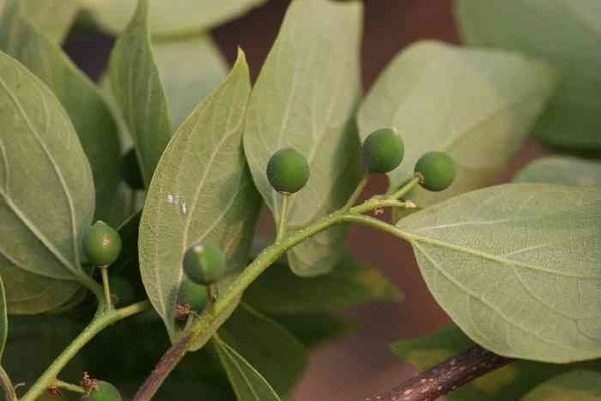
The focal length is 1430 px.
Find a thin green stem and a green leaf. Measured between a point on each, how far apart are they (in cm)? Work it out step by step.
Thin green stem: pixel (282, 217), depth: about 27.2 cm
Green leaf: pixel (199, 192), depth: about 27.4 cm
Gap in the image plane: about 1.7 cm
Depth gap = 27.4 - 27.2 = 0.2 cm
Distance = sqrt(gap in the image plane^2 + depth gap^2) = sqrt(1.7^2 + 0.2^2) = 1.7 cm
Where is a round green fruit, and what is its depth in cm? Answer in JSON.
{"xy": [102, 244], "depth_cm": 26.7}
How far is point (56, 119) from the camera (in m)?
0.275
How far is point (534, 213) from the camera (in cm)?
27.4
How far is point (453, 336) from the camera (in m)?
0.302
